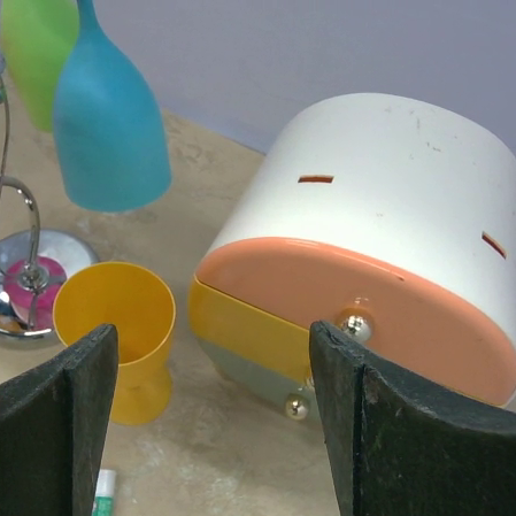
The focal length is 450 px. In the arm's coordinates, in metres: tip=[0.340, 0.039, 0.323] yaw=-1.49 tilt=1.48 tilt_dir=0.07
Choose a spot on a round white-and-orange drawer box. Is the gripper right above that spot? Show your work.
Round white-and-orange drawer box: pixel (375, 224)
Going straight down, the gripper lands at: (189, 489)
Gap right in the picture ≈ 0.097 m
Gap up in the picture ≈ 0.100 m
Picture right, in the arm's axes = (cos(yaw), sin(yaw)) = (cos(-1.49), sin(-1.49)) = (0.081, -0.997)
Picture up, in the arm's axes = (-sin(yaw), cos(yaw)) = (0.997, 0.081)
Move = gap right × picture right + gap up × picture up = 0.097 × (0.081, -0.997) + 0.100 × (0.997, 0.081) = (0.108, -0.089) m
Goal = tip + move = (0.340, 0.039) + (0.108, -0.089) = (0.448, -0.050) m
Distance to move = √(0.108² + (-0.089)²) = 0.140 m
Lined up (within 0.02 m)? 0.140 ≥ 0.02, so no
